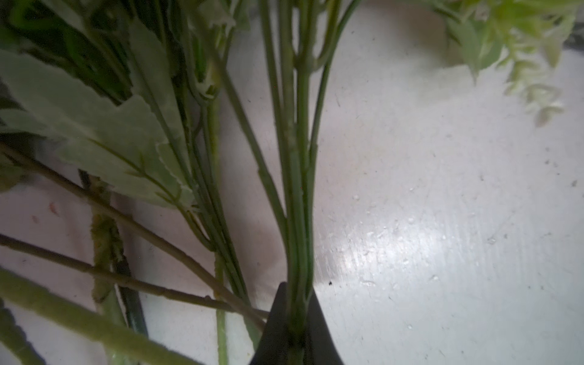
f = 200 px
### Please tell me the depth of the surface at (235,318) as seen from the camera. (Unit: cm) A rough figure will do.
12 cm

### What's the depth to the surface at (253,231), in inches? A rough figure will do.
5 in

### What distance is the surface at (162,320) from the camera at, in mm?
123 mm

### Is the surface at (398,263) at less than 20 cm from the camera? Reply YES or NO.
YES

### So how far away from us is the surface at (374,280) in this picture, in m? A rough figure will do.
0.12 m

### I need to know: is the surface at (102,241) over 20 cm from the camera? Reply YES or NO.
NO

